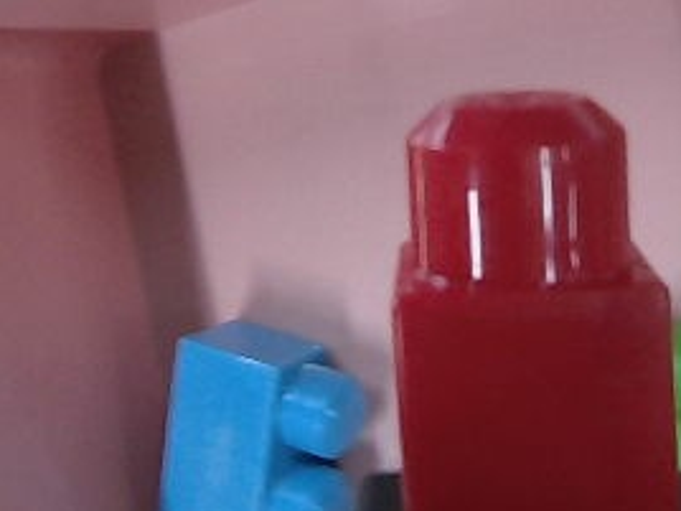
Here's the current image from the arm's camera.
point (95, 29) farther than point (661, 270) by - 6.2 cm.
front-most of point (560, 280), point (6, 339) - Point (560, 280).
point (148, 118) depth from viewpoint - 42.9 cm.
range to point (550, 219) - 13.3 cm.
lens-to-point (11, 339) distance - 39.2 cm.
